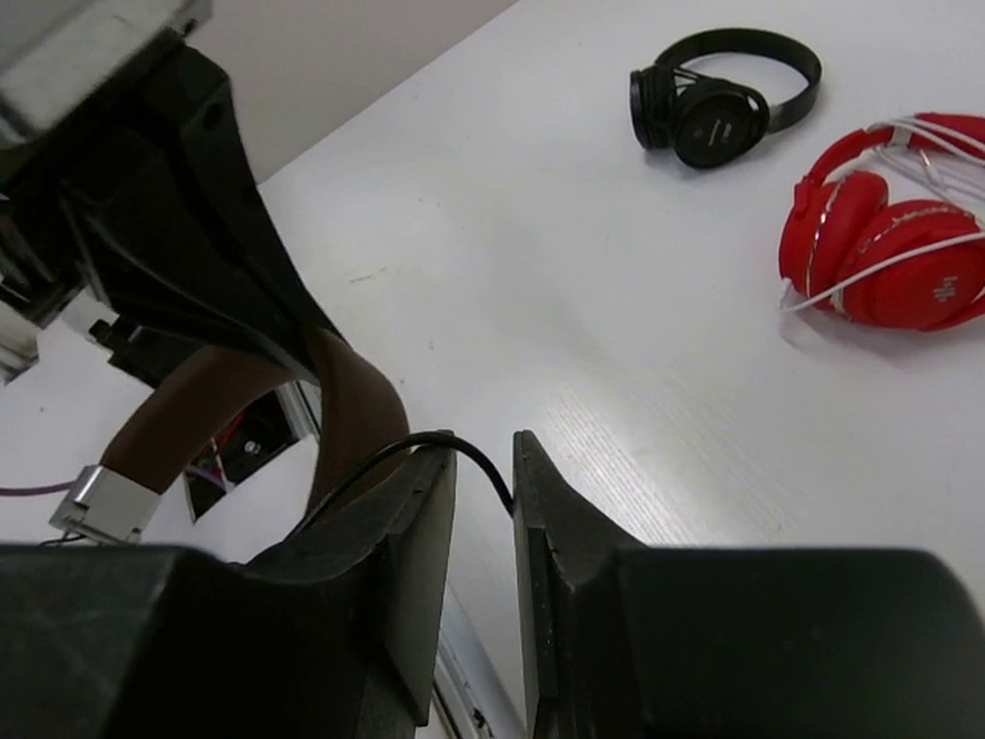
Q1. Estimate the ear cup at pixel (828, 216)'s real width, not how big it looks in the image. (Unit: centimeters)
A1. Probably around 4.8cm.

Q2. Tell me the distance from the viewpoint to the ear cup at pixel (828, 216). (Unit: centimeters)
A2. I'd estimate 37.4cm.

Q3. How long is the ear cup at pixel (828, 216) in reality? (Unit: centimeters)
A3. 7.7cm end to end.

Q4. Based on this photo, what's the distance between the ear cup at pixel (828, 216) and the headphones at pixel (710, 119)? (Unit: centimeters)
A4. It comes to 15.6cm.

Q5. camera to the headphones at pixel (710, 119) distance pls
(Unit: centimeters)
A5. Close to 48.3cm.

